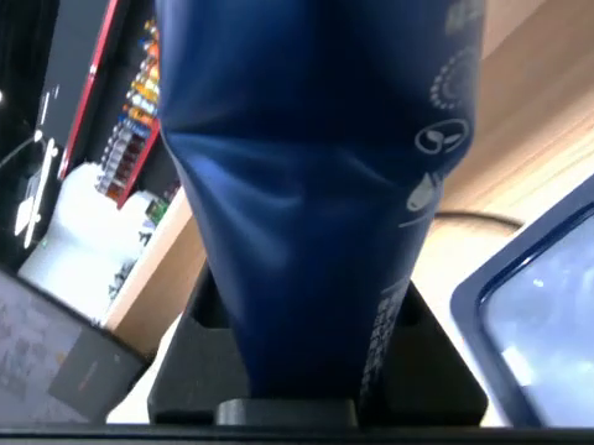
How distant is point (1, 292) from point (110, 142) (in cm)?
192.4

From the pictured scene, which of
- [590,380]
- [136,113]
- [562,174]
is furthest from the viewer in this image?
[136,113]

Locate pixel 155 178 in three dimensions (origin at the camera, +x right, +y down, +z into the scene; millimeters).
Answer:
(-885, -275, 2463)

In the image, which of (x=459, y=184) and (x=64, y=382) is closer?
(x=459, y=184)

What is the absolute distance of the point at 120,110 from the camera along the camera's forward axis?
7.062ft

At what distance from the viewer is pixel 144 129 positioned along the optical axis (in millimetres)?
2201

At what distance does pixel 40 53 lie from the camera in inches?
158.35

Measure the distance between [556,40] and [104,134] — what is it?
7.758 feet

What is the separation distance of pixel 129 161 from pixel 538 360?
8.151 ft

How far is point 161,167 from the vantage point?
2.375m

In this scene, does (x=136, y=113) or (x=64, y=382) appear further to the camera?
(x=136, y=113)

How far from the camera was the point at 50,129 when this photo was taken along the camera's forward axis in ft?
7.715

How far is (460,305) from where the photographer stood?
0.586 ft

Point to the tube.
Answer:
(303, 184)

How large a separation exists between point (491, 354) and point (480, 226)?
0.503 feet

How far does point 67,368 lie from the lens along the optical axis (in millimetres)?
598

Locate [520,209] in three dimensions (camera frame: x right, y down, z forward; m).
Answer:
(0.145, -0.009, 0.274)

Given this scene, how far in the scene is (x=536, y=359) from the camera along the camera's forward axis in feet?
0.483
